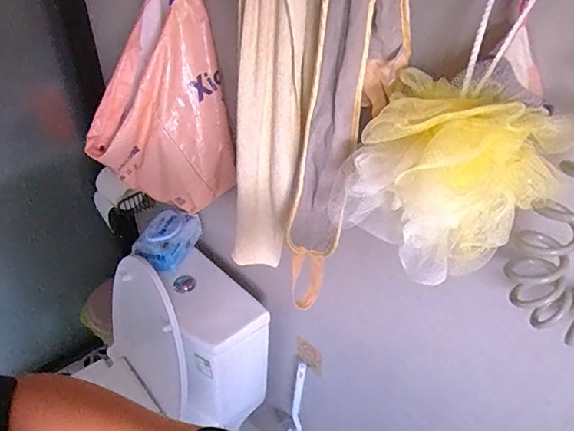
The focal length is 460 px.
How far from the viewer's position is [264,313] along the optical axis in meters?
1.00

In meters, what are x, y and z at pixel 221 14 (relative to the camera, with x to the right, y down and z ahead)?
(-0.132, -0.378, 0.900)

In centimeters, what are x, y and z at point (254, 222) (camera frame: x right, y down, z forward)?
(-5.4, 1.2, 69.6)

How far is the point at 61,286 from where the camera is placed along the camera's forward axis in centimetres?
146.5

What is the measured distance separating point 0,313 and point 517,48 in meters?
1.62

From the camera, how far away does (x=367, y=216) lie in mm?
514

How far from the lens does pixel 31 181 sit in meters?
1.21

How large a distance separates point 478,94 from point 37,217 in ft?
4.10

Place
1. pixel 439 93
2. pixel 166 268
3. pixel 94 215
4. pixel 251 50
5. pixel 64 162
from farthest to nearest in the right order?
pixel 94 215 > pixel 64 162 > pixel 166 268 > pixel 251 50 > pixel 439 93

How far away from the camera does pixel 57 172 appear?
122.6 centimetres

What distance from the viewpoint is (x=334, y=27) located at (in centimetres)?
47.9

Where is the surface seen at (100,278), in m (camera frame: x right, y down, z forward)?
(-0.651, 0.217, 1.493)

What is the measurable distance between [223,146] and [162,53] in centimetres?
20.1

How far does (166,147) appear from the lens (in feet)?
2.94

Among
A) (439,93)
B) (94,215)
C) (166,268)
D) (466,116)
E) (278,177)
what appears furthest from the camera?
(94,215)

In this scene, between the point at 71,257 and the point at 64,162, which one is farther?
the point at 71,257

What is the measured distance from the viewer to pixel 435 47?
55.8 centimetres

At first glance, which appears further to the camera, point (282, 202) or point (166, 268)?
point (166, 268)

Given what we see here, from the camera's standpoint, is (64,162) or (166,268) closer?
(166,268)

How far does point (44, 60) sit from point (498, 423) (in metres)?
0.99

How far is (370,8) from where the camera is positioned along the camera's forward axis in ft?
1.47

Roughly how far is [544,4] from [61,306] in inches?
60.67

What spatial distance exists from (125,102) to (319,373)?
0.72 m
